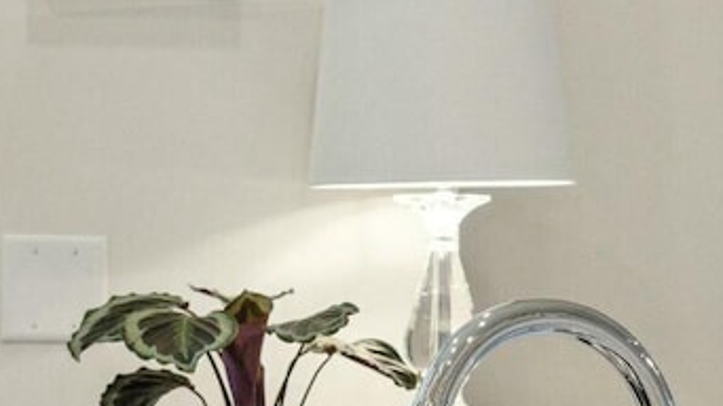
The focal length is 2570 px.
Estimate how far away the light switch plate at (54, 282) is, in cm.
290.0
